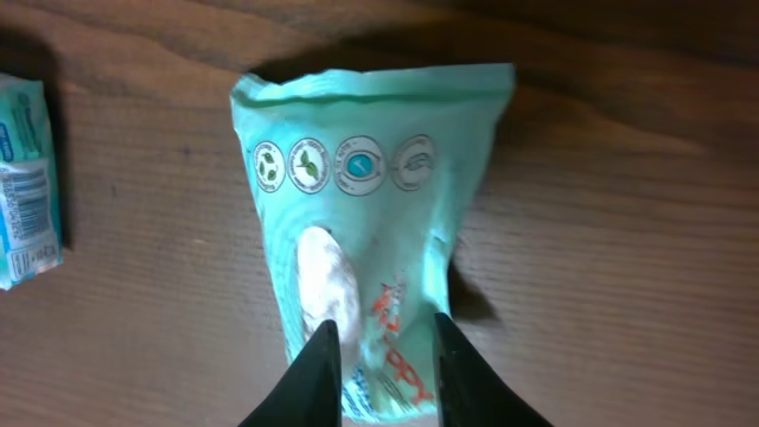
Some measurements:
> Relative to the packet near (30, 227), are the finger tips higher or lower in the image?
lower
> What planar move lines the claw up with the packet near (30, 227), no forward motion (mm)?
left 127 mm, up 8 mm
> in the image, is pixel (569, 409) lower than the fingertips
yes
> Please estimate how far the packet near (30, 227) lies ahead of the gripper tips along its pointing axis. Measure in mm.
52 mm
